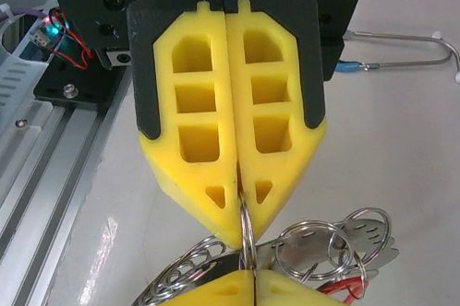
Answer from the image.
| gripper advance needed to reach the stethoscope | 34 cm |
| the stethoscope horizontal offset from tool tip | right by 10 cm |
